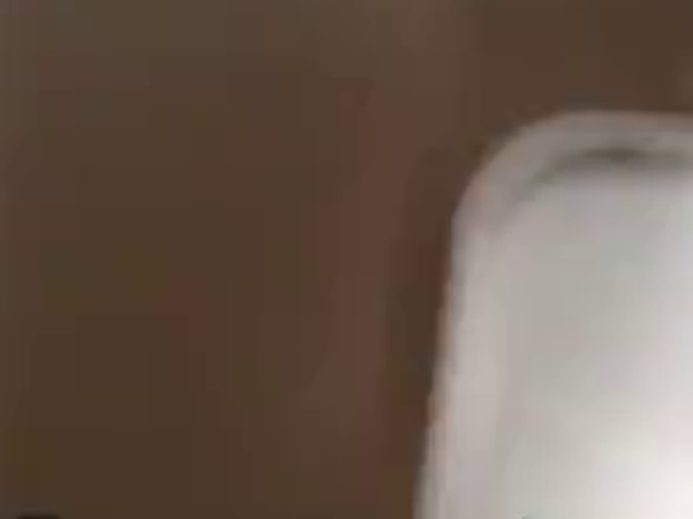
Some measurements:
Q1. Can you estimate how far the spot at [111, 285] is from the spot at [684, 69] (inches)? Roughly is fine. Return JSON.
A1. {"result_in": 6}

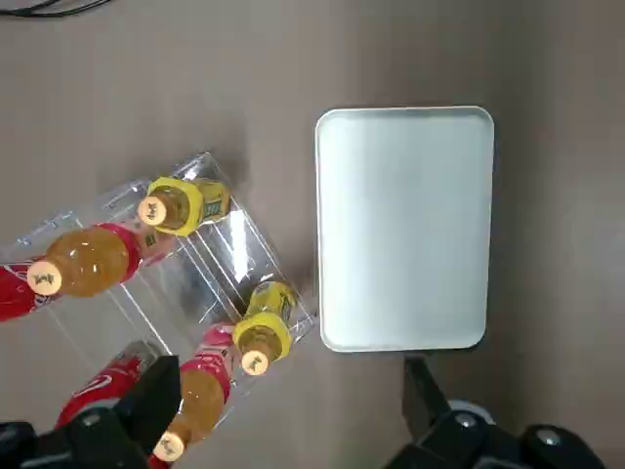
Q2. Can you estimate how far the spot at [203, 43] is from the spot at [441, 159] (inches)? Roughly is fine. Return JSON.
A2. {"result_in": 16}

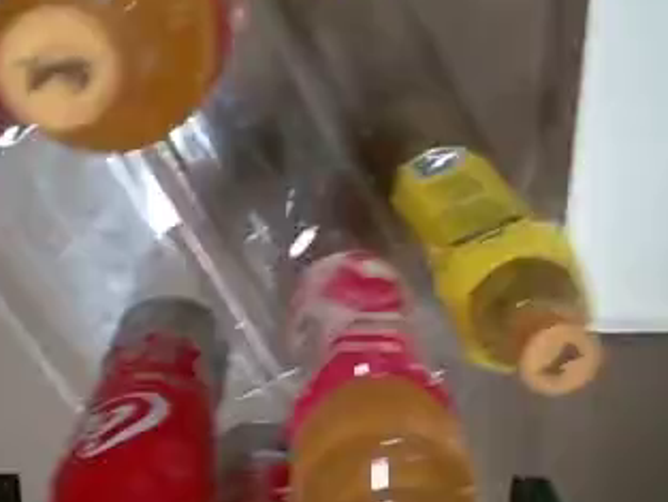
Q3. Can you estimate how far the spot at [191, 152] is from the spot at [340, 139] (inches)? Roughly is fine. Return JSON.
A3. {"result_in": 4}

